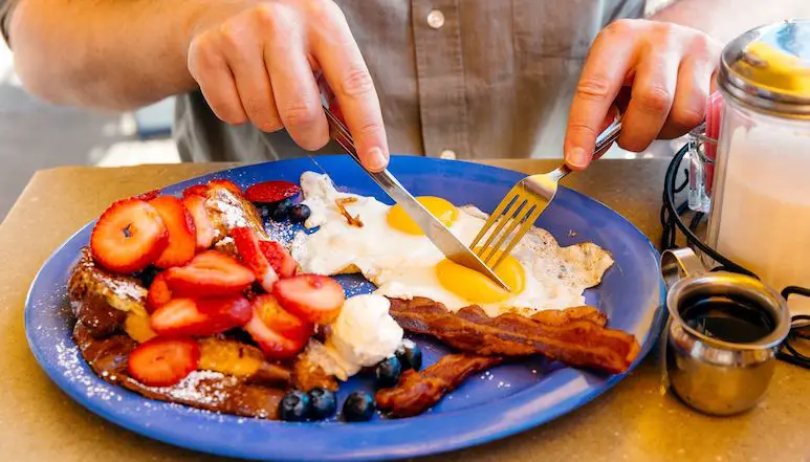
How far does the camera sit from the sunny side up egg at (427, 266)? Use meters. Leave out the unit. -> 0.60
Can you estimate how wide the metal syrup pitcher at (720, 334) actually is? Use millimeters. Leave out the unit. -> 52
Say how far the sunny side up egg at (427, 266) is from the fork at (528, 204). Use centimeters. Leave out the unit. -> 6
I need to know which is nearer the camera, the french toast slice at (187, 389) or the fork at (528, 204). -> french toast slice
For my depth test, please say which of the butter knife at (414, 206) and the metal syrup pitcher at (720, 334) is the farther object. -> butter knife
